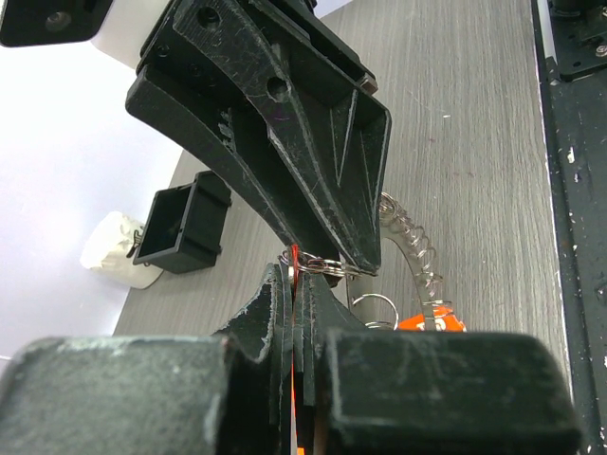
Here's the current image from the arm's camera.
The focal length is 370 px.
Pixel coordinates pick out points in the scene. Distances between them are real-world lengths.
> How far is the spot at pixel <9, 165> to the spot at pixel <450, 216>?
0.69 m
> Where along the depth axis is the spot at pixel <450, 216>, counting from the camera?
0.38 m
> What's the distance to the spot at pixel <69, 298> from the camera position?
0.66 m
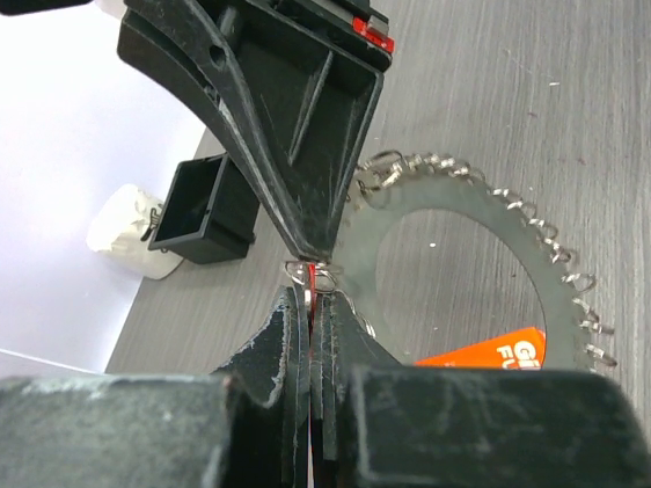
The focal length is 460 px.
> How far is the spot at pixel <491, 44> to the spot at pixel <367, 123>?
0.38 m
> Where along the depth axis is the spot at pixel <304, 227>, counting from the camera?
0.16 m
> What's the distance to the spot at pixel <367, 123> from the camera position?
0.18 m
